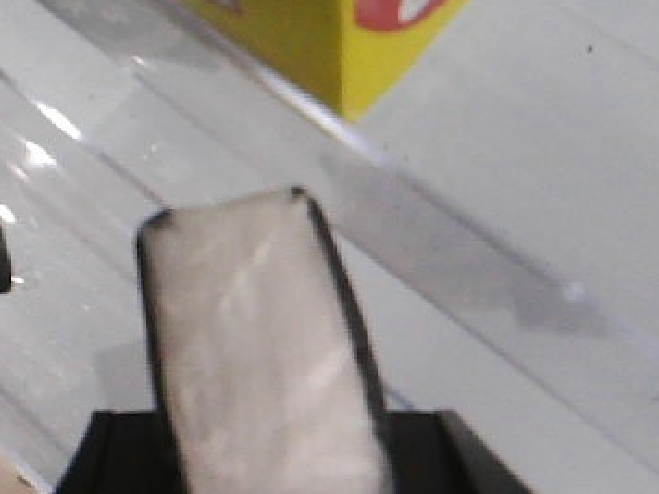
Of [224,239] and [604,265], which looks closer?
[224,239]

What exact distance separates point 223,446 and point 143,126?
8.63 inches

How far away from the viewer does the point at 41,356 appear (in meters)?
0.262

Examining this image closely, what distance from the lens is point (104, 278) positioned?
273 millimetres

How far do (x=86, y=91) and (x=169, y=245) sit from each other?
0.215 m

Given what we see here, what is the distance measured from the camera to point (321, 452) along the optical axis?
0.090 metres

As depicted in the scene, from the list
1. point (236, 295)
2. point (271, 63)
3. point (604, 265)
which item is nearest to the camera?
point (236, 295)

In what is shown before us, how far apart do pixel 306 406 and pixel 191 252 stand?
22 millimetres

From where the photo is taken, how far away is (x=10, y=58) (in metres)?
0.305

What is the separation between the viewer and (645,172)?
0.961ft

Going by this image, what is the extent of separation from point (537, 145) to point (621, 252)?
4.2cm

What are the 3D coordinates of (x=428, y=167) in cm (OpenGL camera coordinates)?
(3.1, 2.5, -29.2)

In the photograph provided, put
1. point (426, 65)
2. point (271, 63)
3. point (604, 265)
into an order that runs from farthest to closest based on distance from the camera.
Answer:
point (426, 65)
point (604, 265)
point (271, 63)

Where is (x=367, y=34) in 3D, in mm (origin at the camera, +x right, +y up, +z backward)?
(5, 26, -113)

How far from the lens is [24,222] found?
0.280m

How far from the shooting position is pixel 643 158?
29.5 centimetres

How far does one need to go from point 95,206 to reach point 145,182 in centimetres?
1.8

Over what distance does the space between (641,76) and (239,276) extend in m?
0.243

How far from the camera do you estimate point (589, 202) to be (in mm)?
289

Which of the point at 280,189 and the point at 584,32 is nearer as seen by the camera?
the point at 280,189

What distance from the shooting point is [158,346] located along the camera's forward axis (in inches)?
3.76

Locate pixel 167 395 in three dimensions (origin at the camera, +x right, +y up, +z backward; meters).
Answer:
(-0.017, -0.015, -0.093)

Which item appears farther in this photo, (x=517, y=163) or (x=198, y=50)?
(x=517, y=163)
